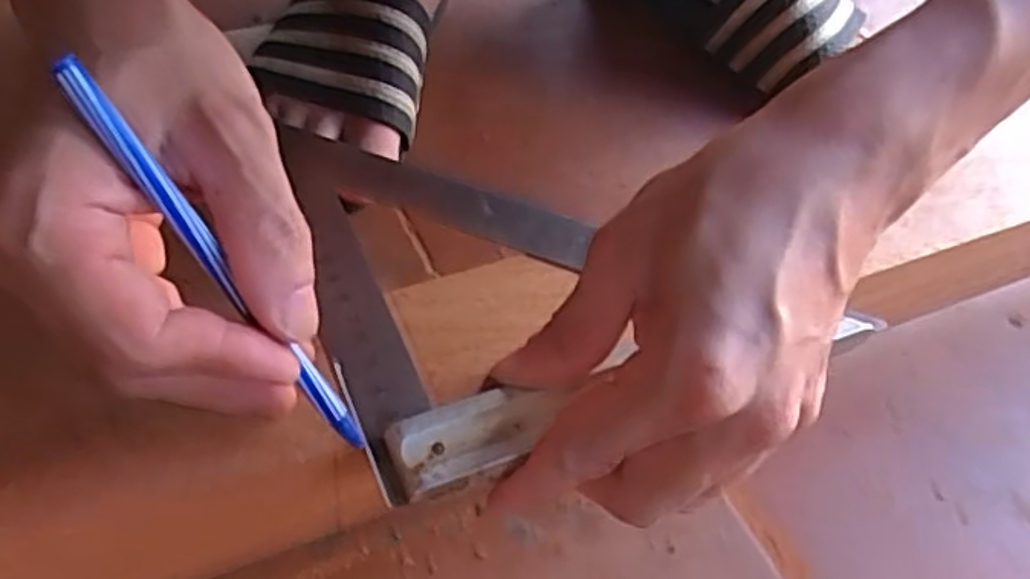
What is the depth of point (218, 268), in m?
0.240
